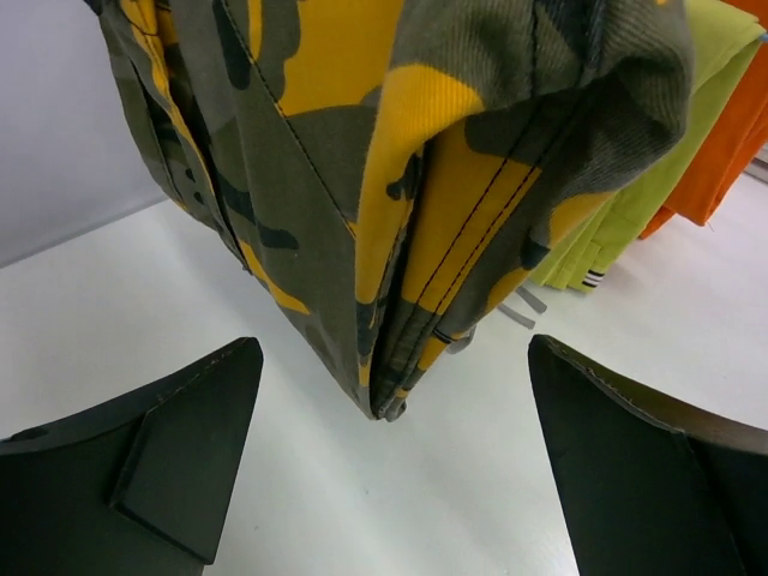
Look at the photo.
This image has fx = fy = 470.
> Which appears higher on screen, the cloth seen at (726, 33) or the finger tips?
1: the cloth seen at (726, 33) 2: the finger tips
1
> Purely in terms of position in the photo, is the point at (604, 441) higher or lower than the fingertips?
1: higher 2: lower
2
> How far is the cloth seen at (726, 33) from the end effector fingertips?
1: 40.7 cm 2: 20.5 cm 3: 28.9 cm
3
